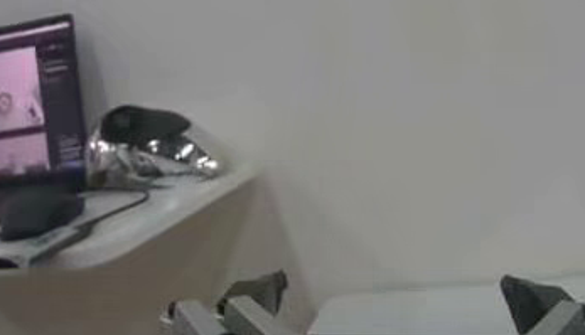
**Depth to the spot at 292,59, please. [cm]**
78.2 centimeters

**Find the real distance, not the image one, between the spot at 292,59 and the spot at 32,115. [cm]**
39.7 centimeters

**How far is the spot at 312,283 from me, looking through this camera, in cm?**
83.4 centimeters

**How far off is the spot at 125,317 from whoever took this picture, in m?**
0.947 meters

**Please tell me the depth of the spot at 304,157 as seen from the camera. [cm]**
80.3 centimeters

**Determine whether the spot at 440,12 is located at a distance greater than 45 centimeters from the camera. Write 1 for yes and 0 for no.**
1

